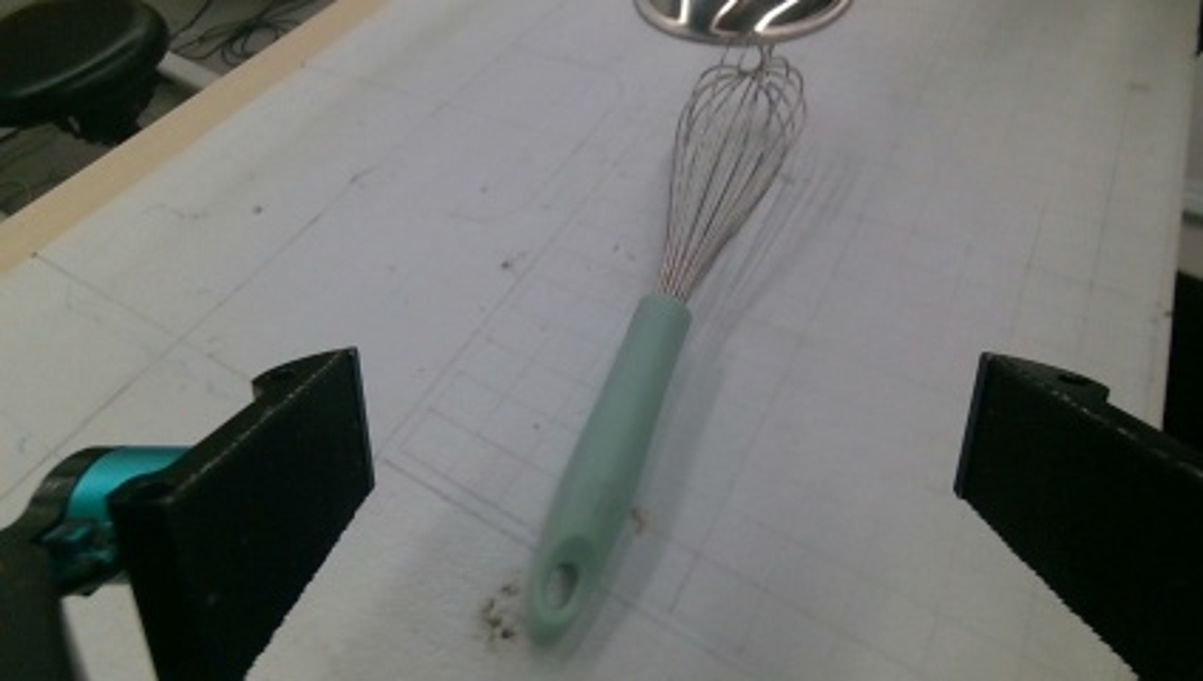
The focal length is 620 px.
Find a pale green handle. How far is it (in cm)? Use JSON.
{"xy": [591, 503], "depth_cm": 19.8}
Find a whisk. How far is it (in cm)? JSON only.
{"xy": [741, 120], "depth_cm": 34.3}
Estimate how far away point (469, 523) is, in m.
0.221
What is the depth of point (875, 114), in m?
0.335
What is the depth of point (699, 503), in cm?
21.7
